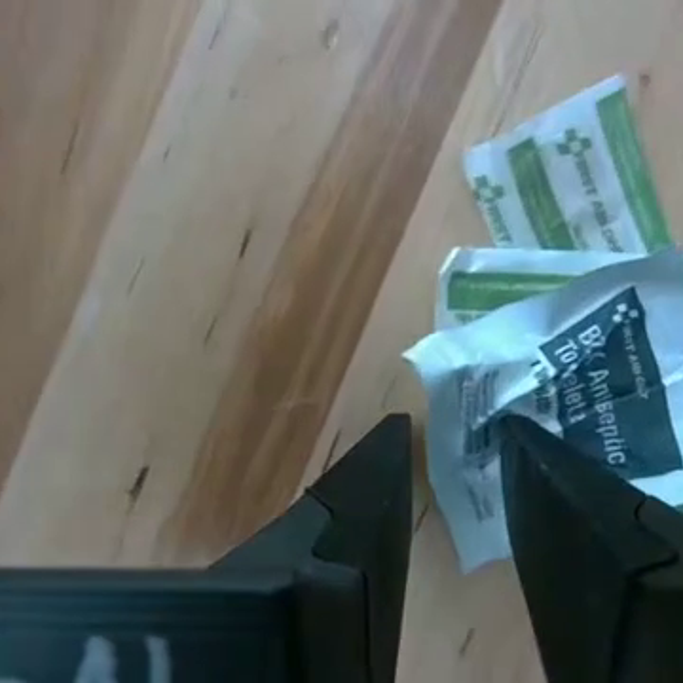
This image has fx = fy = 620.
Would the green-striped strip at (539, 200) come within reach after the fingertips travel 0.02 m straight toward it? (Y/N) N.
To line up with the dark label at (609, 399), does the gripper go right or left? Right.
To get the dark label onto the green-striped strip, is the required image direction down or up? Up.
